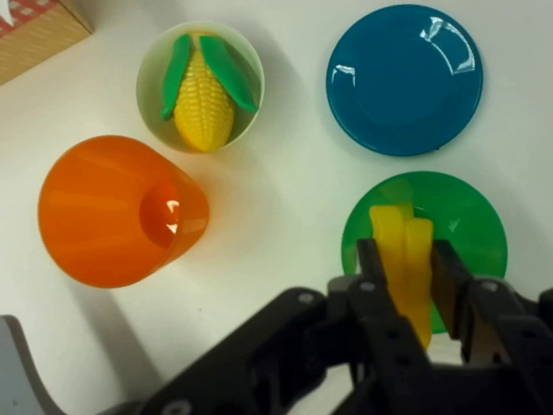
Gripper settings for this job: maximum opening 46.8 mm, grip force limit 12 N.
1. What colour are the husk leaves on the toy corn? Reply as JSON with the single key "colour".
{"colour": "green"}
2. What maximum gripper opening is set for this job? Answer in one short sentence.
The maximum gripper opening is 46.8 mm.
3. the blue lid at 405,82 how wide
97 millimetres
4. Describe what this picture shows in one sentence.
A black robotic gripper with yellow fingertips reaches over a white surface holding colourful toy dishes, a cup and a toy corn cob.
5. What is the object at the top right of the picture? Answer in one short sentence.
It is a round blue plate.
